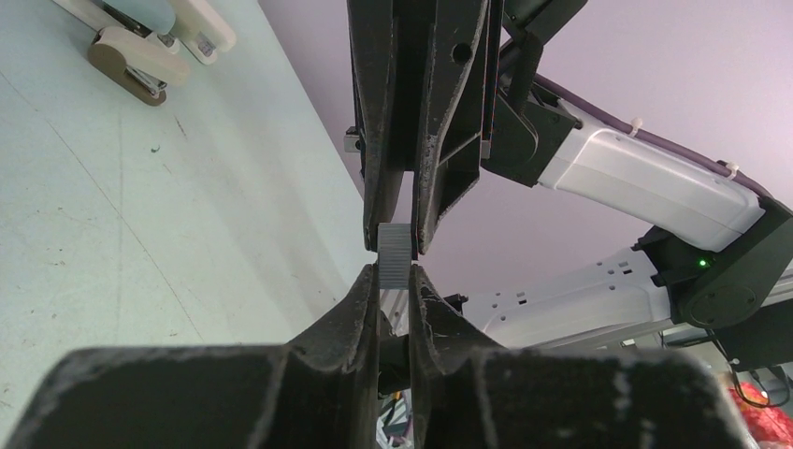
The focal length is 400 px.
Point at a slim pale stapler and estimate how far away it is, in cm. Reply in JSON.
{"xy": [127, 58], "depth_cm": 32.2}
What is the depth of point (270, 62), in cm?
59.9
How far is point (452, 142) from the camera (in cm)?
18.1
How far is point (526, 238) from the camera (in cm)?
73.4
